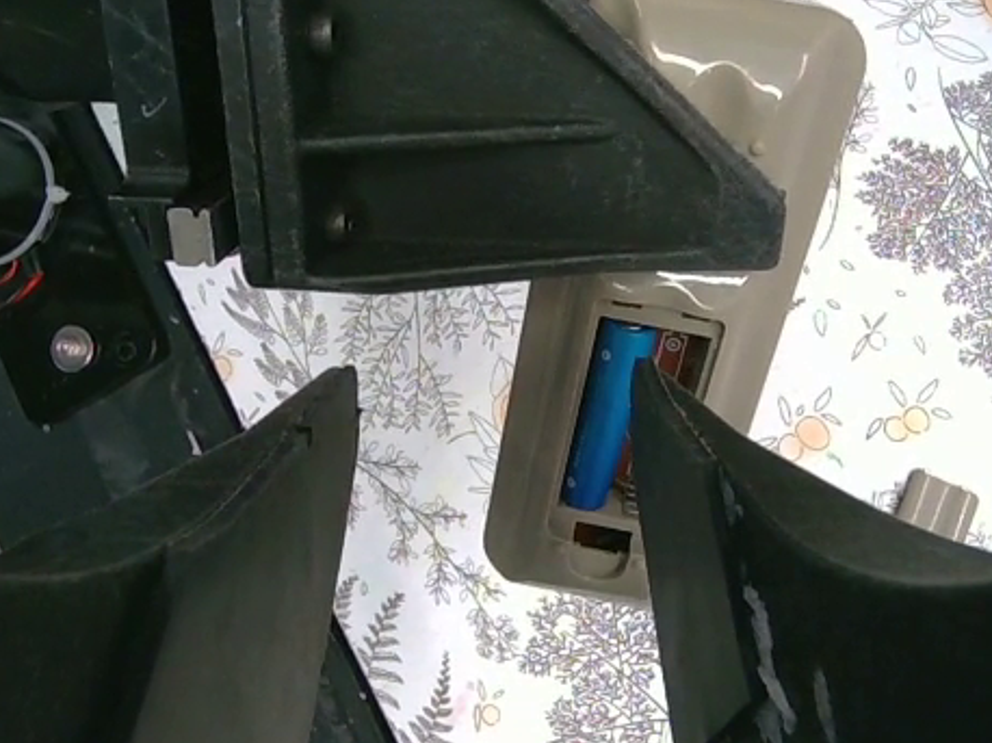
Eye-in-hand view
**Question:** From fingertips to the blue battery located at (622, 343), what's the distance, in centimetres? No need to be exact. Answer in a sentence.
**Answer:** Measured at the fingertips, my distance to the blue battery located at (622, 343) is 3cm.

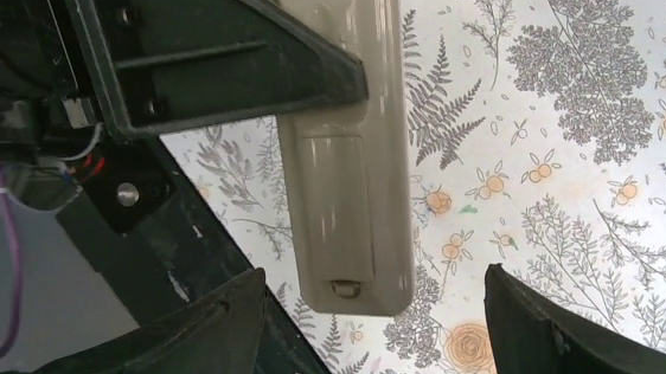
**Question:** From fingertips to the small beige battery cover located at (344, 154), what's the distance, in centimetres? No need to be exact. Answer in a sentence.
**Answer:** Measured at the fingertips, my distance to the small beige battery cover is 5cm.

